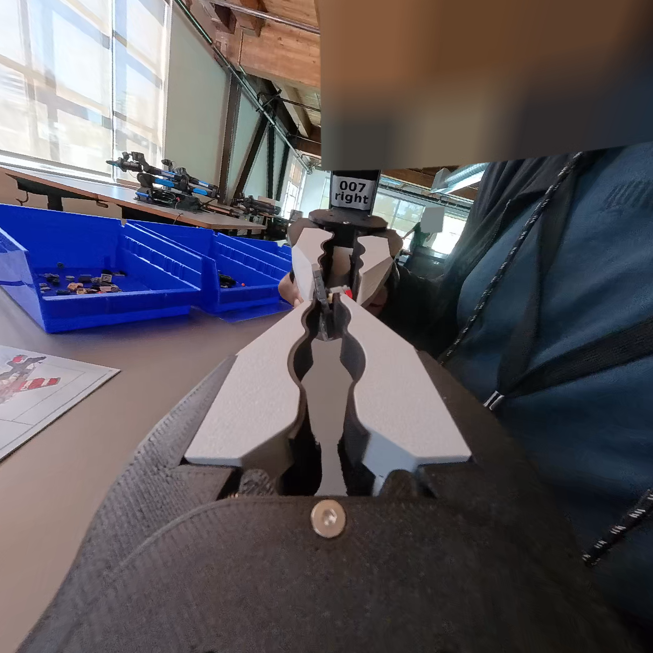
farther target (pixel (641, 477), pixel (261, 34)): Pixel (261, 34)
pixel (284, 284) to pixel (292, 598) straight line: 0.225 m
farther item, pixel (284, 284) vs pixel (567, 261): Pixel (284, 284)
further back: pixel (28, 306) or pixel (35, 94): Pixel (35, 94)
